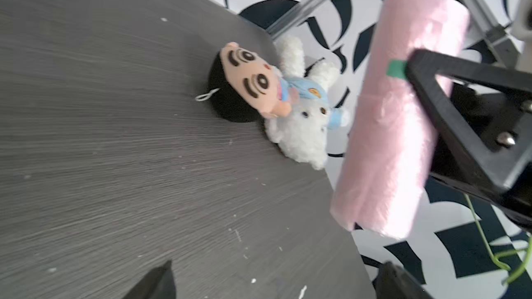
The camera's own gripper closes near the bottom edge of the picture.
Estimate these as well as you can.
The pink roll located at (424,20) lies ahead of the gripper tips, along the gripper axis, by 4 in.
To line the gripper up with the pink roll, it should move 3 in right and 3 in up.
